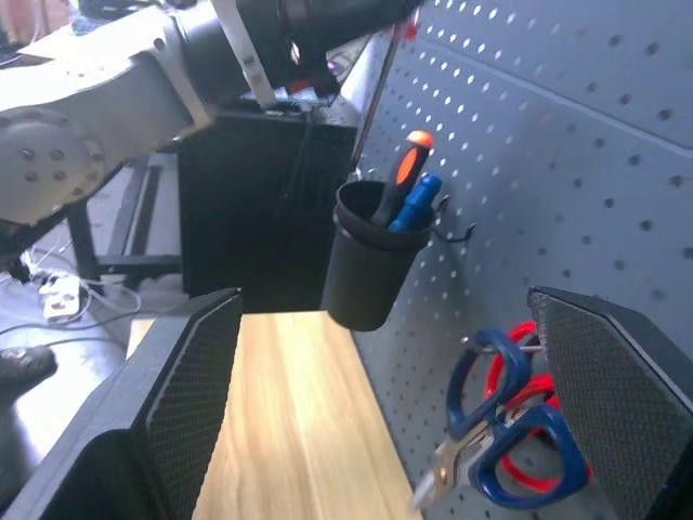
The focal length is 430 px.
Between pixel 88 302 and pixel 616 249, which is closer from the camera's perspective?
pixel 616 249

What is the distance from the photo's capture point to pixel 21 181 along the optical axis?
19.2 centimetres

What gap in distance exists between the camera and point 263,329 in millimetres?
586

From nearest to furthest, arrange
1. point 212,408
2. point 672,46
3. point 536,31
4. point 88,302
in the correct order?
point 212,408 → point 672,46 → point 536,31 → point 88,302

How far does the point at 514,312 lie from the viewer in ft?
0.954

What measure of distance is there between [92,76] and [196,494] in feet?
0.642

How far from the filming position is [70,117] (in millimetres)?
192

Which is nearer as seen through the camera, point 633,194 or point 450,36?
point 633,194

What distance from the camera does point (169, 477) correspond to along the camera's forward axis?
0.065m

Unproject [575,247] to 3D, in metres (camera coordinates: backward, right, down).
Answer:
(-0.243, 0.134, -0.007)

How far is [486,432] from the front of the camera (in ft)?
0.843

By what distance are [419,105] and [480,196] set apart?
13.6 cm

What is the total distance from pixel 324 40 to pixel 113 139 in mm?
114

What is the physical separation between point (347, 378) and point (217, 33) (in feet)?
1.412

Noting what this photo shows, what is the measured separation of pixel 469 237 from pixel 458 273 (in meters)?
0.034

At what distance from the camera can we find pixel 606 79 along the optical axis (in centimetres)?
21.9

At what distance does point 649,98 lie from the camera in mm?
200

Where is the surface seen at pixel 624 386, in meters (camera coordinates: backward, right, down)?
(-0.071, 0.048, 0.021)

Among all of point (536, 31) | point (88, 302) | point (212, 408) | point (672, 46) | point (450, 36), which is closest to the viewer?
point (212, 408)

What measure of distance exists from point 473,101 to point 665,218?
6.92 inches

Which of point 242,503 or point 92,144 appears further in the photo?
point 242,503

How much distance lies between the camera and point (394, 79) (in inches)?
18.10

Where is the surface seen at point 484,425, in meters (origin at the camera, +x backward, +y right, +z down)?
(-0.255, 0.086, 0.100)
